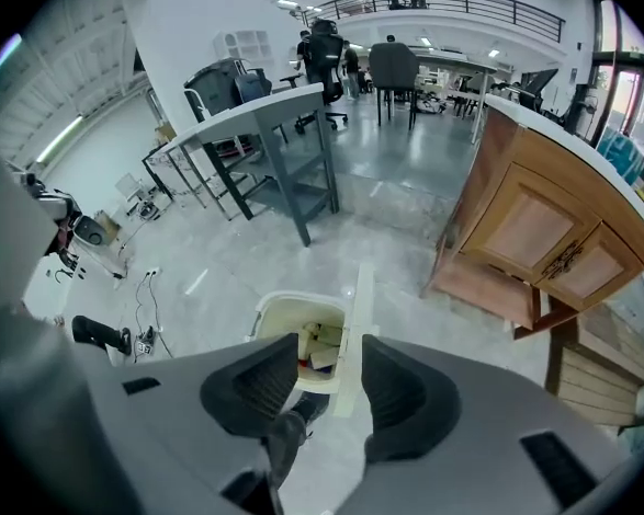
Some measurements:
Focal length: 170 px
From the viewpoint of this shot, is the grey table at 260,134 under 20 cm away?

No.

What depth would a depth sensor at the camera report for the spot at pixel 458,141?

102.2 cm.

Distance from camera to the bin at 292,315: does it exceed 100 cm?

No.

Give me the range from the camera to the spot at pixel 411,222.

86.9 cm.

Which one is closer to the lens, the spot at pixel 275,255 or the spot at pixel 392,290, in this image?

The spot at pixel 392,290.

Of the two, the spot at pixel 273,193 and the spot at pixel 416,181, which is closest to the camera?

The spot at pixel 416,181.

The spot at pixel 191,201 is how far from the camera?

190.7 cm.

